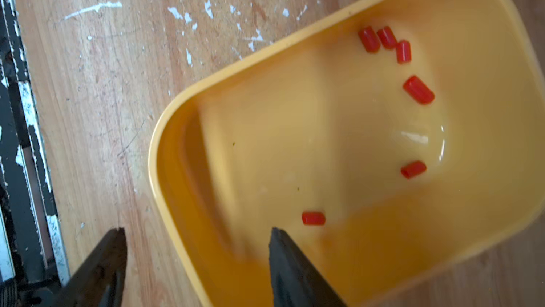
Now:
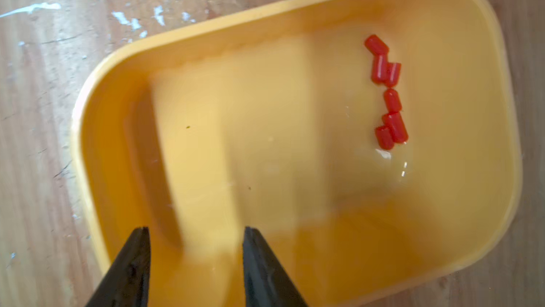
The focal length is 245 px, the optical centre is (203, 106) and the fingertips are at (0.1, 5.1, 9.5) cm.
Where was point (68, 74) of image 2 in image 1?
[129, 64]
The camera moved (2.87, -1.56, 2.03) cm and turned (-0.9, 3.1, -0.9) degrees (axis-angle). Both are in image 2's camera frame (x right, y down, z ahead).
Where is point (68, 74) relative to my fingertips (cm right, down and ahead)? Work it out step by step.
In image 1: (129, 64)
Lens distortion: small
Without the rotation = (129, 64) rotated by (0.9, -3.1, 0.9) degrees = (115, 58)
Shift in x = 115 - 68 = 47 px
Pixels from centre = 115 - 203 = -88 px
Depth = (focal length * move right - pixels from centre * move ahead) / shift = (245 * 2.87 - (-88) * 2.03) / 47 = (703.15 - (-178.64)) / 47 = 881.79 / 47 = 18.8 cm
Right of the camera: about -10.4 cm
Down from the camera: about -2.3 cm
From the fingertips = (right, down, depth) - fingertips = (-10.4, -2.3, 18.8) - (0.1, 5.1, 9.5) = (-10.5, -7.4, 9.3) cm
Is that point where the fingertips would close? no
